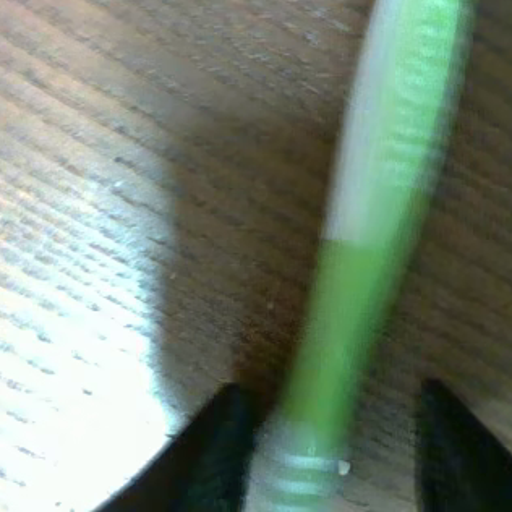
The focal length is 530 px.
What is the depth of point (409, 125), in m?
0.081
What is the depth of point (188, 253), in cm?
9.0
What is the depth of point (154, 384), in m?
0.096
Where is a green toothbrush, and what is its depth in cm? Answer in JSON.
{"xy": [417, 41], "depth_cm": 7.8}
